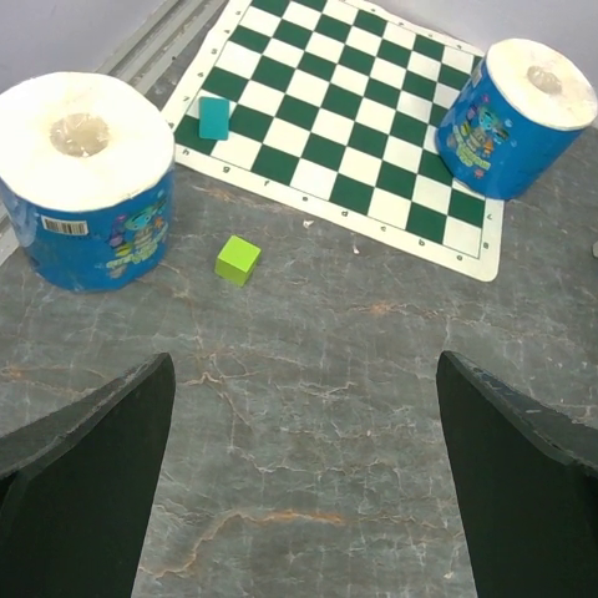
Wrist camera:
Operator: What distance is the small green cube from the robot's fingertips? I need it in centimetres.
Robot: I estimate 26.7cm.
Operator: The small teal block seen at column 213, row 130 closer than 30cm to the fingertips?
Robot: No.
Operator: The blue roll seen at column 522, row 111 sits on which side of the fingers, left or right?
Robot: That's right.
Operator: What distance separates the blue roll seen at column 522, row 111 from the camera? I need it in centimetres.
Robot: The blue roll seen at column 522, row 111 sits about 44.9cm away.
